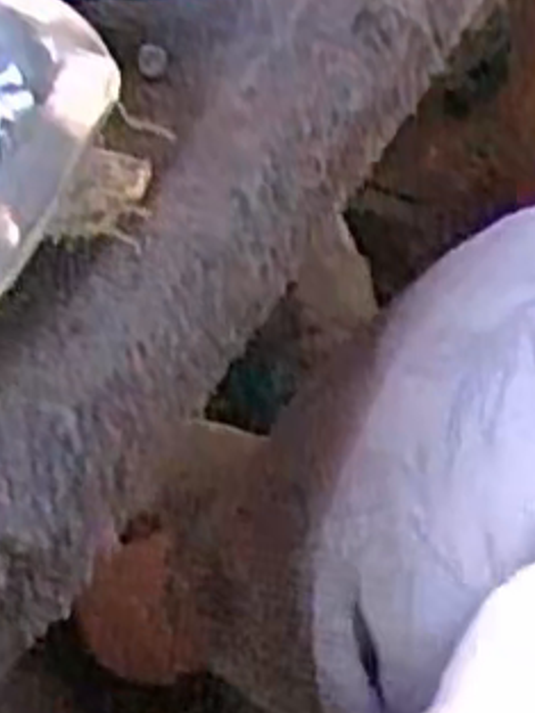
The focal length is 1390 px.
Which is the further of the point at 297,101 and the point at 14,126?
the point at 297,101

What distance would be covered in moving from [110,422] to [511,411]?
0.697ft

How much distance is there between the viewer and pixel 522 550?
0.460 meters

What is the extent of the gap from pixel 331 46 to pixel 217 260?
0.243 ft

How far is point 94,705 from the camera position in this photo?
814mm

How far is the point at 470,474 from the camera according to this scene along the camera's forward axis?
46.9 cm

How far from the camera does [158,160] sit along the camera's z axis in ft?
1.017

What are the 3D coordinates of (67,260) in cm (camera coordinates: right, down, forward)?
(-4.1, -1.9, 28.8)

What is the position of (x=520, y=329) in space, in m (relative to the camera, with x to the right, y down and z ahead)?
(0.083, -0.009, 0.458)

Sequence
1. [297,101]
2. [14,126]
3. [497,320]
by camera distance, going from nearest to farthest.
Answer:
1. [14,126]
2. [297,101]
3. [497,320]

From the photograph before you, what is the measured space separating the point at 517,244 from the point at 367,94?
0.150 metres

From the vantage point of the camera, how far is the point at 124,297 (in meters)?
0.284

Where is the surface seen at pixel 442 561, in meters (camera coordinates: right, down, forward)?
(0.063, 0.074, 0.495)

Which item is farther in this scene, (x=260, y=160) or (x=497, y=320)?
(x=497, y=320)

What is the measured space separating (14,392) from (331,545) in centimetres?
28.5

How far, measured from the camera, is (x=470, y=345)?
0.472 metres

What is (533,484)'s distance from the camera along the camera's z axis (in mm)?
447

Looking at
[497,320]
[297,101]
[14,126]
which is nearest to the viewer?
[14,126]

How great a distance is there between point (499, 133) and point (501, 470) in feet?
1.569

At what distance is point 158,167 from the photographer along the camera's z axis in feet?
1.012

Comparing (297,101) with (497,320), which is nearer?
(297,101)

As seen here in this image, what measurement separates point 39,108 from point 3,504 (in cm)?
9.2

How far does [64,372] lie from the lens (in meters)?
0.269
